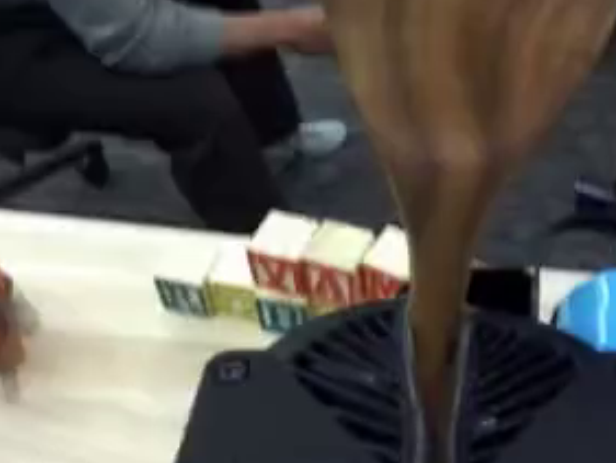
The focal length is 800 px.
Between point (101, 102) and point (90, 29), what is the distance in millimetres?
109

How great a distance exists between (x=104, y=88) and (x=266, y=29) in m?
0.27

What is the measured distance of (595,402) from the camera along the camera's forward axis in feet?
0.45

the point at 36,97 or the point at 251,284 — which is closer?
the point at 251,284

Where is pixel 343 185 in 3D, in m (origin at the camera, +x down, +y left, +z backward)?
(-0.107, -0.085, -1.886)

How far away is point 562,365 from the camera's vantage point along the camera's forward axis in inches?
5.88

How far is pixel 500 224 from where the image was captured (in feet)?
5.71

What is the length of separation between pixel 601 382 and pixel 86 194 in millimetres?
1887

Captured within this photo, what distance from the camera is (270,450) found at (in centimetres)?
14.0

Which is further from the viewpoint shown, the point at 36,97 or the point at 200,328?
the point at 36,97

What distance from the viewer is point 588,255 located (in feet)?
5.38

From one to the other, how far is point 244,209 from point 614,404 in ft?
4.08

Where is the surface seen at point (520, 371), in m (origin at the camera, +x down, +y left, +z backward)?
(0.027, -0.041, -0.150)

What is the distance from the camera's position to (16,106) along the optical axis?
127.5 cm

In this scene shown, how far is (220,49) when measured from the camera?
1.28 metres

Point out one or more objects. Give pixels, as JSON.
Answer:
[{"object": "spoon", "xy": [470, 12]}]

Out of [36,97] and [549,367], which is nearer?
[549,367]

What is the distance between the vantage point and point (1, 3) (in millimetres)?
1262
